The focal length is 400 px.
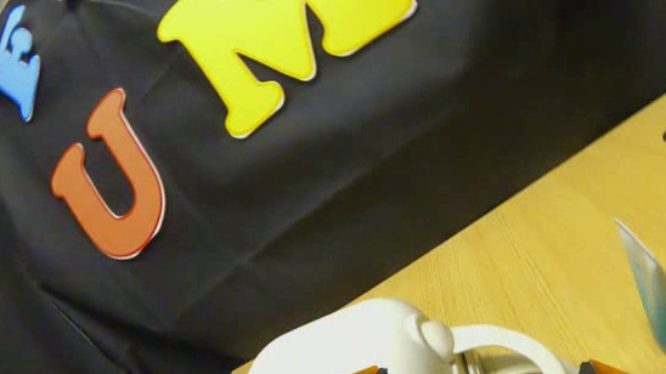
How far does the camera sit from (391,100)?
19.80 inches

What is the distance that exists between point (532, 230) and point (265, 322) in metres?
0.477

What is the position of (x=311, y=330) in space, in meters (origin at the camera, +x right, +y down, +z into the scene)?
(-0.023, 0.117, 0.269)

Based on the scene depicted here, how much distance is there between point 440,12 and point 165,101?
43.4cm

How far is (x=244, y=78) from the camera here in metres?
0.529

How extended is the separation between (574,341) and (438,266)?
0.273 meters

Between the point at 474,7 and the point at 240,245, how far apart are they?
522 millimetres

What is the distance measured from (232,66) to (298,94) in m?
0.117

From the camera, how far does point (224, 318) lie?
64.9cm

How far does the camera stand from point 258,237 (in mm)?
588

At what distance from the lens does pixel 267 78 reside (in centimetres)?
52.3

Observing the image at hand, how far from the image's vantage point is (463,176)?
51.6cm

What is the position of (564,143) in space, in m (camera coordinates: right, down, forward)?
(0.329, -0.077, 0.480)

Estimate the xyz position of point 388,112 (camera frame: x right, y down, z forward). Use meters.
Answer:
(0.070, -0.114, 0.508)

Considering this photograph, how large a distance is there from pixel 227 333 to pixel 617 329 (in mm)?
640

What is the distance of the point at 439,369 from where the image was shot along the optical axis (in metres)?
0.177

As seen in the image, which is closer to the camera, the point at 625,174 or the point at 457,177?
the point at 625,174

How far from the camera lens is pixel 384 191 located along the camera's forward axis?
0.537 metres

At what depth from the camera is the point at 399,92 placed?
0.499 metres

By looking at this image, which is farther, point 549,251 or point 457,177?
point 457,177

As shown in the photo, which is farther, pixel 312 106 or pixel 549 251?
pixel 312 106
